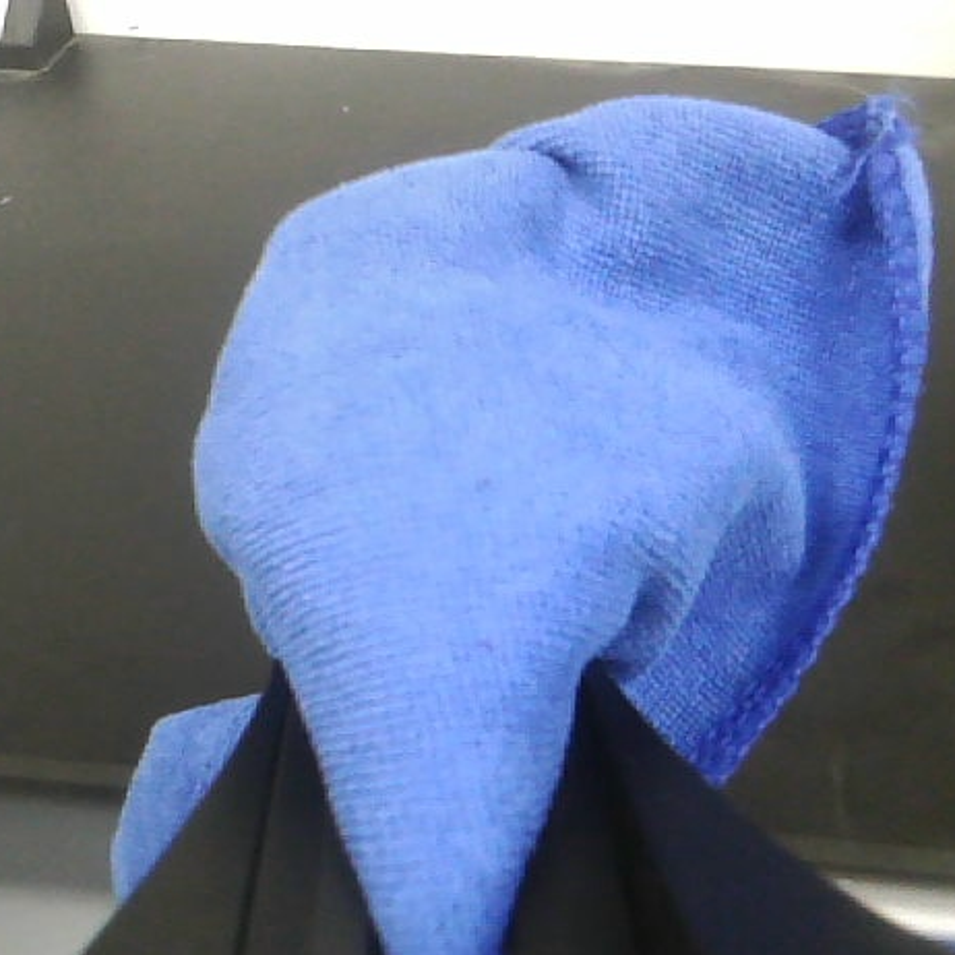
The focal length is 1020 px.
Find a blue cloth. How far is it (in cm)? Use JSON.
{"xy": [563, 397], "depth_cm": 11.0}
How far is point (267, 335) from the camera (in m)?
0.114
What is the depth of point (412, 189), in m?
0.121
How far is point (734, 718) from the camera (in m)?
0.139
